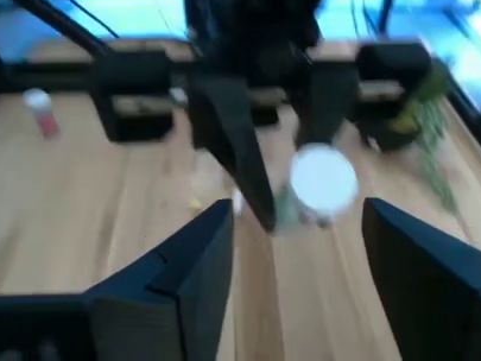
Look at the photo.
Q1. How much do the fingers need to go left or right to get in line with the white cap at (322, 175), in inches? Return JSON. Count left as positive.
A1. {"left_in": -0.4}

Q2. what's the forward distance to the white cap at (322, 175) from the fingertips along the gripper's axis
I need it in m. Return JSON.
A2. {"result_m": 0.046}

